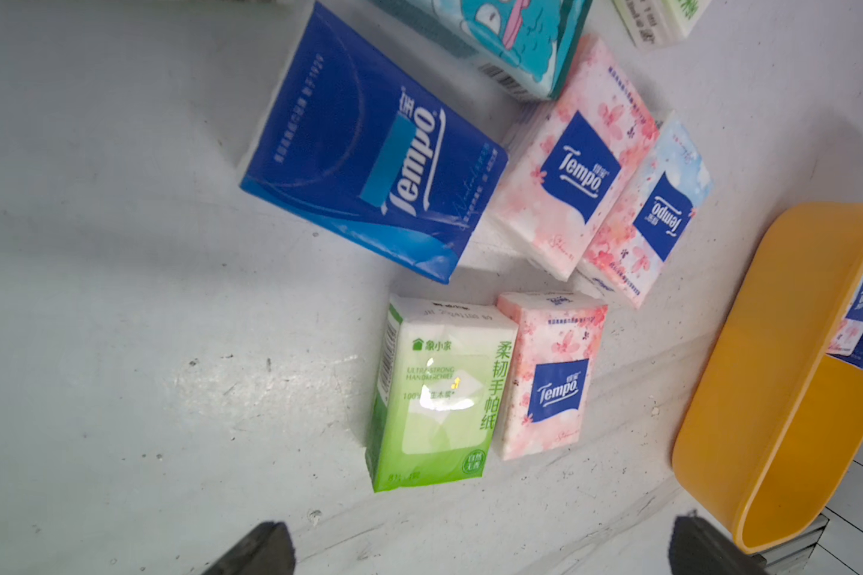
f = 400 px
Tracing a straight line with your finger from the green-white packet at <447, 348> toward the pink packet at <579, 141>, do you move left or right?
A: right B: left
A

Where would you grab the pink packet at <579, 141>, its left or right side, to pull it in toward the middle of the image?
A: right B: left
B

